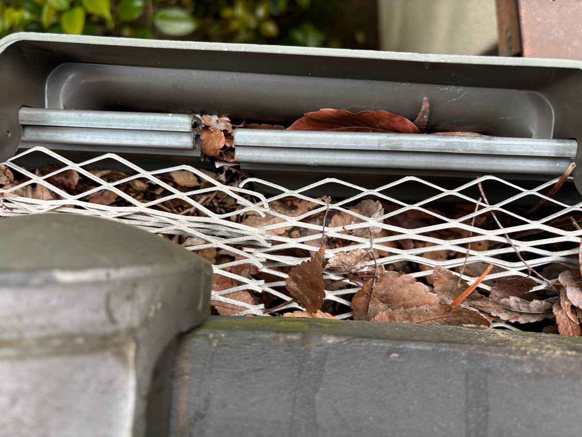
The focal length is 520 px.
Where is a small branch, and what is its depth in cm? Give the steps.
Position in the image: (511, 243)
Edge pixels: (477, 183), (554, 288)
Size in pixels = √((554 - 477)² + (288 - 183)²) = 130 px
Actual size ≈ 5.9 cm
Depth = focal length × actual size / size in pixels = 520 × 5.9 / 130 = 23.6 cm
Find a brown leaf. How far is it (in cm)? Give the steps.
Position in the image: (355, 122)
Edge pixels: (291, 124), (418, 128)
Size in pixels = √((418 - 291)² + (128 - 124)²) = 127 px
Actual size ≈ 5.4 cm
Depth = focal length × actual size / size in pixels = 520 × 5.4 / 127 = 22.1 cm
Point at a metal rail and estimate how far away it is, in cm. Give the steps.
Position in the image: (404, 152)
Edge pixels: (234, 143), (574, 154)
Size in pixels = √((574 - 234)² + (154 - 143)²) = 340 px
Actual size ≈ 13.4 cm
Depth = focal length × actual size / size in pixels = 520 × 13.4 / 340 = 20.5 cm
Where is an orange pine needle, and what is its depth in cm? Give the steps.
Position in the image: (472, 287)
Edge pixels: (454, 304), (492, 264)
Size in pixels = √((492 - 454)² + (304 - 264)²) = 55 px
Actual size ≈ 2.4 cm
Depth = focal length × actual size / size in pixels = 520 × 2.4 / 55 = 22.7 cm
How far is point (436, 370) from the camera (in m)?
0.167
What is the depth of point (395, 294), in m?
0.227
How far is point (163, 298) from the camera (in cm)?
15.1
